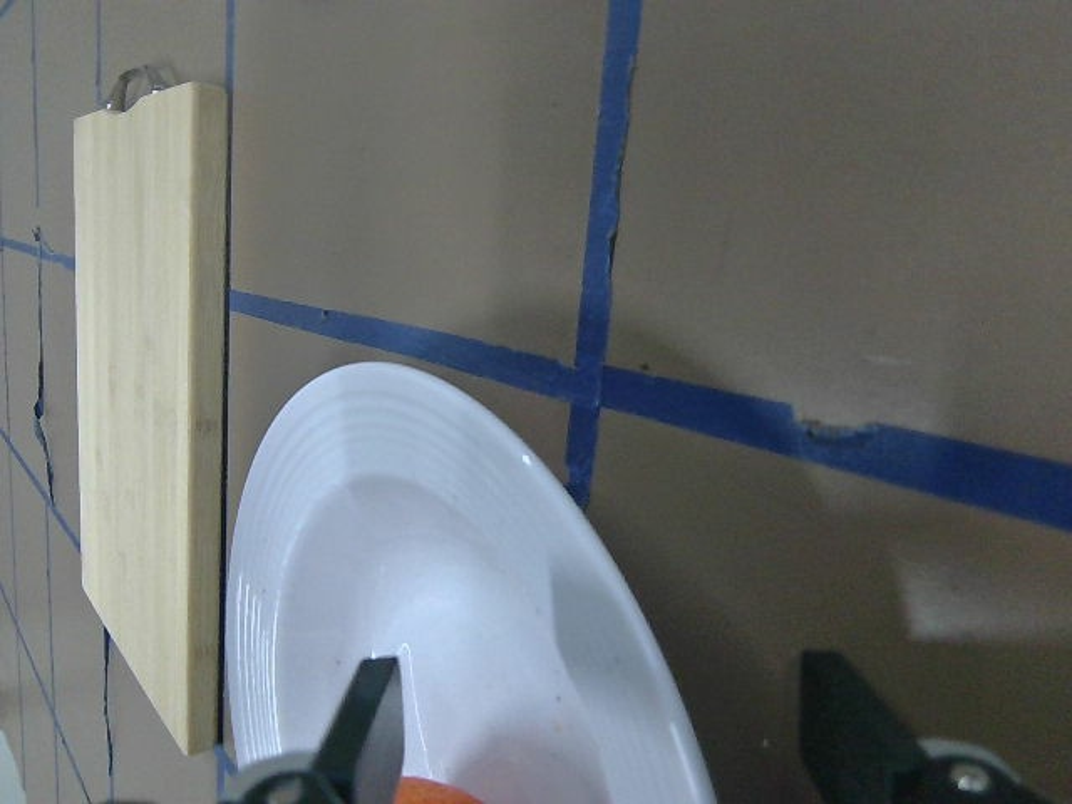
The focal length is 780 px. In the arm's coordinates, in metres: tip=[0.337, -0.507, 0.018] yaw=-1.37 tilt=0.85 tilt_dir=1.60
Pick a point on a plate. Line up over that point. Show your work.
Plate: pixel (404, 528)
Where the gripper would land: (657, 661)
Error right in the image ≈ -0.077 m
Error up in the image ≈ 0.025 m
Image right, in the arm's axes = (cos(yaw), sin(yaw)) = (cos(-1.37), sin(-1.37)) = (0.199, -0.980)
Image up, in the arm's axes = (-sin(yaw), cos(yaw)) = (0.980, 0.199)
Move = error right · image right + error up · image up = -0.077 · (0.199, -0.980) + 0.025 · (0.980, 0.199) = (0.009, 0.080) m
New position = tip + move = (0.337, -0.507) + (0.009, 0.080) = (0.346, -0.427) m
Length of the move = √(0.009² + 0.080²) = 0.081 m
Lined up already (within 0.02 m)? 0.081 ≥ 0.02, so no
